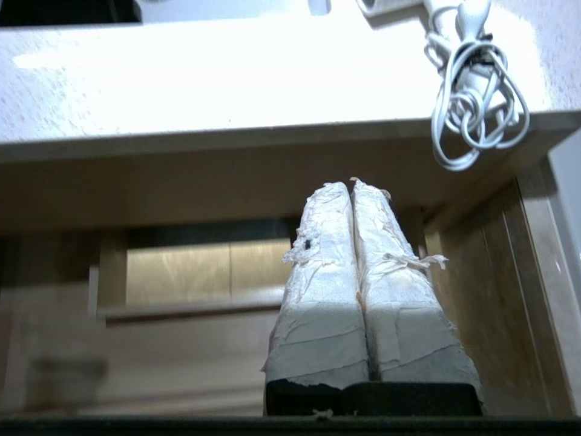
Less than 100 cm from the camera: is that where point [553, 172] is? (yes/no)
Yes
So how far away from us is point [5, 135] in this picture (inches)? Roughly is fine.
14 in
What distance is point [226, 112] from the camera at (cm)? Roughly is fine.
36 cm
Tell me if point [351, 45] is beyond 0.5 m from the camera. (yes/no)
No
